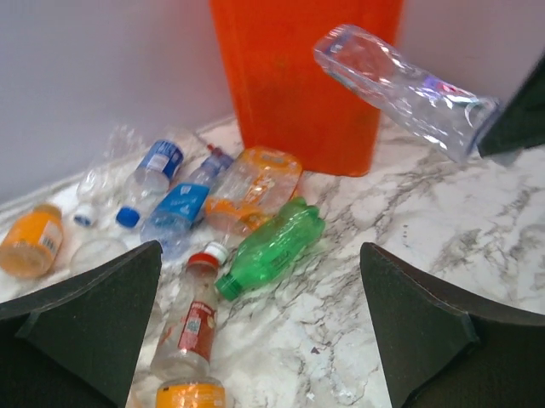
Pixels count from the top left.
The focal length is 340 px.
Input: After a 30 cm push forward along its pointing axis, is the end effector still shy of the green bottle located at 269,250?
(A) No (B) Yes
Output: (A) No
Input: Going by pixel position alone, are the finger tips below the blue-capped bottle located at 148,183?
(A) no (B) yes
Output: (B) yes
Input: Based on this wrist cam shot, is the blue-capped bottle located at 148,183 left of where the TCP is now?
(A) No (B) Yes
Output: (B) Yes
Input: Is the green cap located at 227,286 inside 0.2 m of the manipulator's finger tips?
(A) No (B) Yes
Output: (A) No
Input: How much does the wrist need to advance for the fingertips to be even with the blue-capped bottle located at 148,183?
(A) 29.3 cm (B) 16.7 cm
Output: (A) 29.3 cm
